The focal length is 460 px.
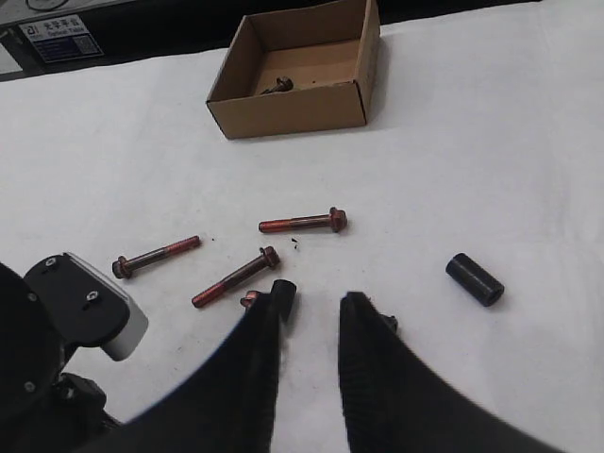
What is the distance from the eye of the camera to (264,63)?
0.55 meters

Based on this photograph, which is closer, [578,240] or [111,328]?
[111,328]

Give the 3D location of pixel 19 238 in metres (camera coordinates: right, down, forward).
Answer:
(-0.285, 0.031, 0.459)

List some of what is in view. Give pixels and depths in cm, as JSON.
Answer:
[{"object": "loose sleeve", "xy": [474, 279], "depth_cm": 29.5}]

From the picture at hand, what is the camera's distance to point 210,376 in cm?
7.9

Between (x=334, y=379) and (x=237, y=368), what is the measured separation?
0.23m

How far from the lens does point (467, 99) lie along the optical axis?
425mm

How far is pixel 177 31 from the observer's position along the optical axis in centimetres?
66.5

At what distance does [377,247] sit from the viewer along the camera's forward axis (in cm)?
34.7

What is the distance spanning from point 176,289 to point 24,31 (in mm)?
600

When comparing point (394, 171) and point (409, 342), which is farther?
point (394, 171)

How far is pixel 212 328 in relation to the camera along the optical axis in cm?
33.8

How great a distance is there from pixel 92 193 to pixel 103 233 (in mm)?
65

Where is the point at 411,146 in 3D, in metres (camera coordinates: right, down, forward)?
(0.091, -0.053, 0.405)

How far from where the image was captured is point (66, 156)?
533 millimetres

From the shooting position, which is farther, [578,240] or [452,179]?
[452,179]

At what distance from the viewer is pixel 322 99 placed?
411 millimetres

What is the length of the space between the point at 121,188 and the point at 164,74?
199 millimetres
